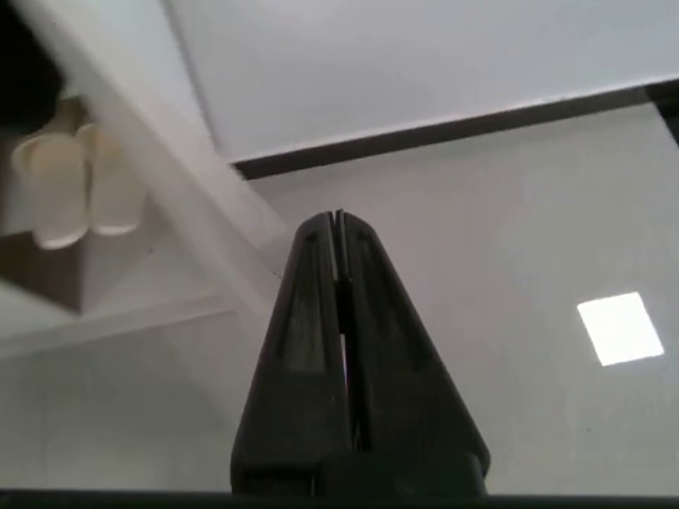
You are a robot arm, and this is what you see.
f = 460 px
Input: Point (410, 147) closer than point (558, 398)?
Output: nope
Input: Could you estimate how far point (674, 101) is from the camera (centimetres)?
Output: 107.1 centimetres
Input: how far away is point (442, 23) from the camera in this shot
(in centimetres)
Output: 77.3 centimetres
